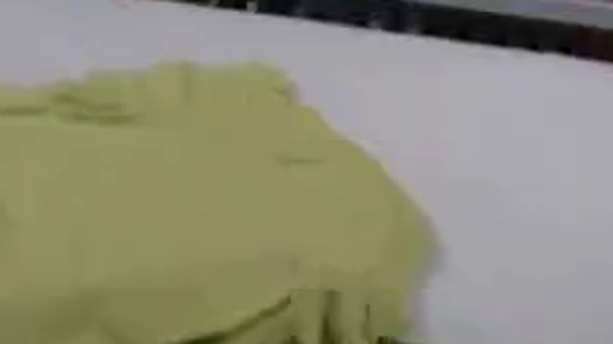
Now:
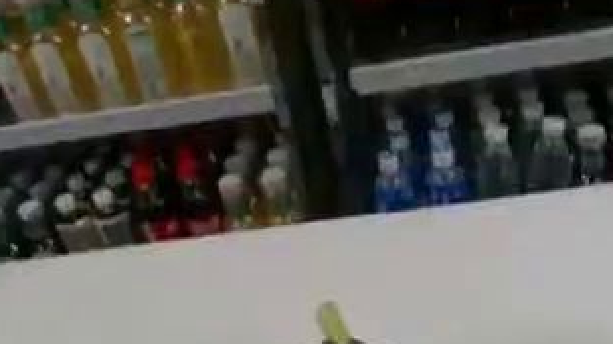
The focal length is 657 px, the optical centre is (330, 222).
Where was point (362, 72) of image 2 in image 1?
out of view
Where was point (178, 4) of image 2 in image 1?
out of view
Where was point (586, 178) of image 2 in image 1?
hidden
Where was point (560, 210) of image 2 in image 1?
[387, 42]
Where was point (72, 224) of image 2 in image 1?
out of view
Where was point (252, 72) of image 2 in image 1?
out of view
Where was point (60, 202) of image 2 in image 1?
out of view
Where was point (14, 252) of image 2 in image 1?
out of view
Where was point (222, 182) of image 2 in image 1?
hidden
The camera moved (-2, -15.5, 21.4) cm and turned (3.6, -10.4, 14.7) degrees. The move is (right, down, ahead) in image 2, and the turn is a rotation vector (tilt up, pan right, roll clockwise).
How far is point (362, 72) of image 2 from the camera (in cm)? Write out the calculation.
Match in image 1: out of view, so can't triangulate
Estimated depth ≈ 90.9 cm
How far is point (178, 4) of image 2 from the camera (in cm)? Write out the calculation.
Match in image 1: out of view, so can't triangulate
Estimated depth ≈ 92.9 cm
